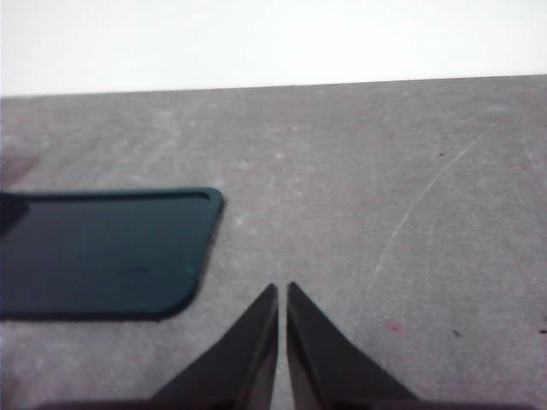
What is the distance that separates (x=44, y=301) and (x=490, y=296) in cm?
31.5

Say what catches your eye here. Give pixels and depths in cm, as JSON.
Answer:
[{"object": "dark plate", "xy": [103, 251], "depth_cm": 32.7}]

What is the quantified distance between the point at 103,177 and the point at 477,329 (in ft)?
1.311

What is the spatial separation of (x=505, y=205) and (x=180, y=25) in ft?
1.886

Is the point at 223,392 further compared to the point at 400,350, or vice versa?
the point at 400,350

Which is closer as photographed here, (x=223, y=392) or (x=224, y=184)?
(x=223, y=392)

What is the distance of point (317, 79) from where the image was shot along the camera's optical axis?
689mm

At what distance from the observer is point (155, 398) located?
0.068 meters

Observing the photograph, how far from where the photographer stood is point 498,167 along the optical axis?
0.403 metres

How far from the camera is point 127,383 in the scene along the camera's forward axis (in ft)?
0.747

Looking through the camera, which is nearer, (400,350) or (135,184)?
(400,350)

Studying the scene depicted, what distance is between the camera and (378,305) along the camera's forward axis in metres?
0.264

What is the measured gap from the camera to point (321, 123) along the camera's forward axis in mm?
536

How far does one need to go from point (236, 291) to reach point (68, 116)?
508 mm

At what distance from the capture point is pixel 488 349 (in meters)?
0.229

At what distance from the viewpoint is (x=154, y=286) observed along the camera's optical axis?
11.34 inches

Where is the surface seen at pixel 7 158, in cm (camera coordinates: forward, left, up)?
(50.7, 35.8, 6.0)

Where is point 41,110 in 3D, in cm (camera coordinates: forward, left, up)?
(66.2, 40.8, 16.0)
